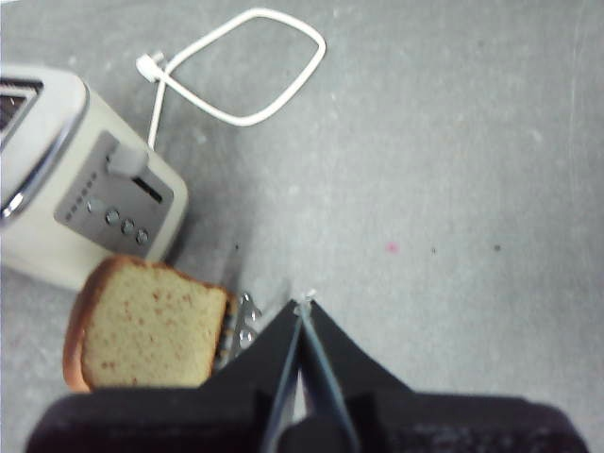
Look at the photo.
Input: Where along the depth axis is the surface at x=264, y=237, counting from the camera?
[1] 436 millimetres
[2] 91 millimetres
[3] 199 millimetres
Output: 1
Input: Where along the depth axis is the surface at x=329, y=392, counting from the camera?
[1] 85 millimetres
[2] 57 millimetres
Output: 1
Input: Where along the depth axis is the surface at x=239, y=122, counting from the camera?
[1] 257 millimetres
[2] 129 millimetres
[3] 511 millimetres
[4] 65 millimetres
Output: 3
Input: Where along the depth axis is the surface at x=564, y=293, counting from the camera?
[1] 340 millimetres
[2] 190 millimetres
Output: 1
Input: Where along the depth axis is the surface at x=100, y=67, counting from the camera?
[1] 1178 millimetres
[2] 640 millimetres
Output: 2
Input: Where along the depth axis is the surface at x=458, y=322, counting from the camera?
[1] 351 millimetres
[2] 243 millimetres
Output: 1
